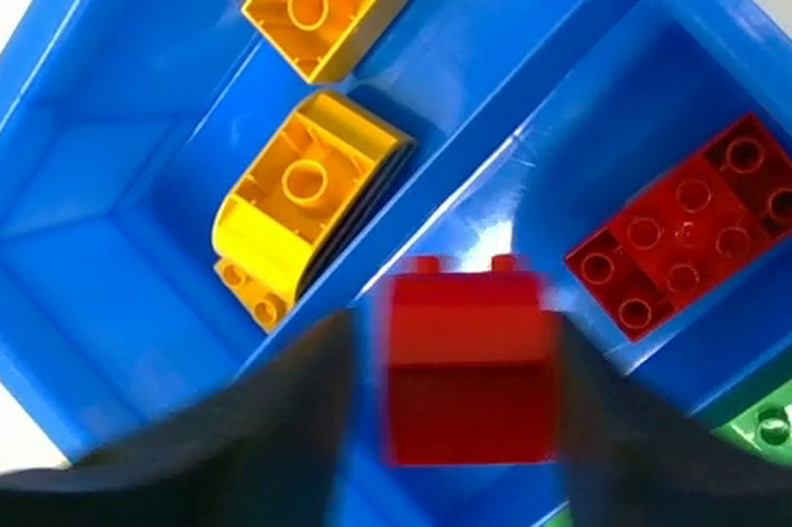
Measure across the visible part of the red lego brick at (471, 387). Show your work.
Real size ≈ 3.7 cm
Edge pixels: (469, 274), (473, 463)
Apparent size = √((473 - 469)² + (463 - 274)²) = 189 px
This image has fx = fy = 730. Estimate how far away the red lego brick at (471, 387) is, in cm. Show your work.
Distance from the camera = focal length × real size / apparent size = 730 × 3.7 / 189 = 14.3 cm
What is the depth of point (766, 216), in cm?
18.8
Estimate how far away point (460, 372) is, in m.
0.138
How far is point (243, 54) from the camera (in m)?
0.241
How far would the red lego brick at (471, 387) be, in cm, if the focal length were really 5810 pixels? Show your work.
Distance from the camera = focal length × real size / apparent size = 5810 × 3.7 / 189 = 113.7 cm
